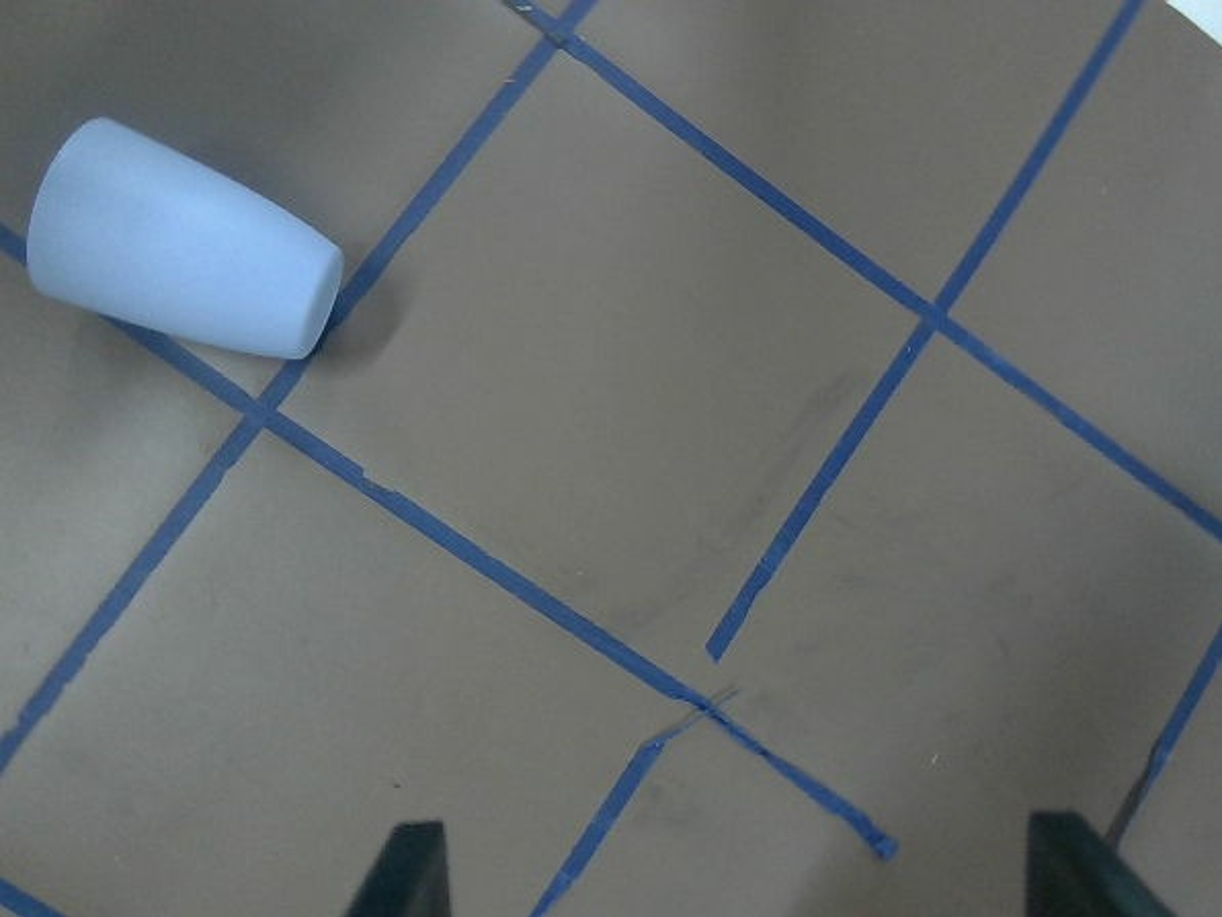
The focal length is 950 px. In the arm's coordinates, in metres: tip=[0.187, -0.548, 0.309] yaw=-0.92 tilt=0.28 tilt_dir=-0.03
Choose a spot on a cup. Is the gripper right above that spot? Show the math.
Cup: pixel (144, 236)
Spot straight below the gripper: (580, 684)
Offset right in the picture ≈ -0.178 m
Offset up in the picture ≈ 0.187 m
Picture right, in the arm's axes = (cos(yaw), sin(yaw)) = (cos(-0.92), sin(-0.92)) = (0.606, -0.796)
Picture up, in the arm's axes = (-sin(yaw), cos(yaw)) = (0.796, 0.606)
Move = offset right * picture right + offset up * picture up = -0.178 * (0.606, -0.796) + 0.187 * (0.796, 0.606) = (0.041, 0.255) m
Target = tip + move = (0.187, -0.548) + (0.041, 0.255) = (0.228, -0.293) m
Distance to move = sqrt(0.041^2 + 0.255^2) = 0.258 m
Lined up (within 0.02 m)? 0.258 >= 0.02, so no
